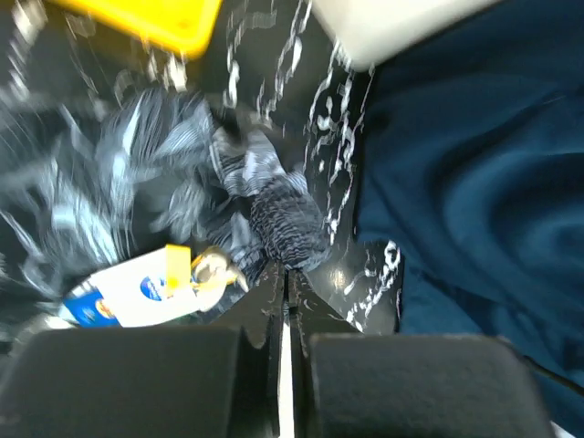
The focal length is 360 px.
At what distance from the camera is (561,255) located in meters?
0.236

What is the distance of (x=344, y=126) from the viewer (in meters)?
0.412

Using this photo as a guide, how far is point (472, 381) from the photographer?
3.1 centimetres

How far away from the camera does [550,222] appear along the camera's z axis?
0.222 m

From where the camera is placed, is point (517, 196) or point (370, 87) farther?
point (370, 87)

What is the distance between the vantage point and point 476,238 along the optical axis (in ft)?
0.982

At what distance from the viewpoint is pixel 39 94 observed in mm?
310

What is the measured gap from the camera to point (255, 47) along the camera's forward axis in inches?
14.41

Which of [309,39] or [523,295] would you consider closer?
[523,295]

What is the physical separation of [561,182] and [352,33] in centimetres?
24.8

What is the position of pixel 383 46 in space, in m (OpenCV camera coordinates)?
(0.088, -0.171, 0.343)

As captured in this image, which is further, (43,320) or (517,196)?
(43,320)

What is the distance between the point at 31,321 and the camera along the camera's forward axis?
308mm

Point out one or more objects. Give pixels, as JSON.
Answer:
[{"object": "shorts", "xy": [283, 224]}]

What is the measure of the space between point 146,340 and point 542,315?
1.131 feet

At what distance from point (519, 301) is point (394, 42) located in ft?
0.848

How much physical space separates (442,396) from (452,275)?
1.251ft

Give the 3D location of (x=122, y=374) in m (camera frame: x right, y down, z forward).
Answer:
(-0.015, 0.014, 0.031)
